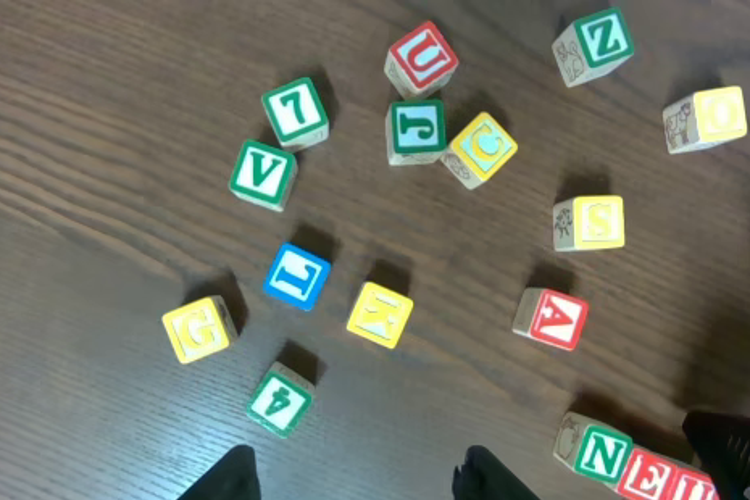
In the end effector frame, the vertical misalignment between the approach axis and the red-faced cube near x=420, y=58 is 6 cm up.
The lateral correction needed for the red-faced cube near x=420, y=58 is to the right.
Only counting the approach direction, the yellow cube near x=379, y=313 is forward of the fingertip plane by 19 cm.
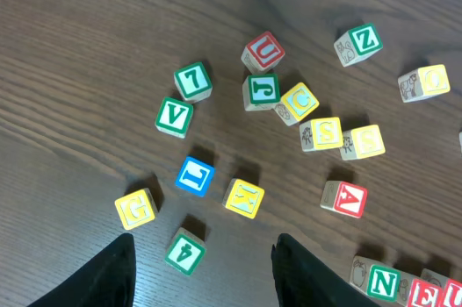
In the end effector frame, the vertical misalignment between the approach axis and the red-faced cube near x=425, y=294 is 17 cm down.
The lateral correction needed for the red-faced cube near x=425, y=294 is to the right.
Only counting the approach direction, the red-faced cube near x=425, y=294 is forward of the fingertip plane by 11 cm.
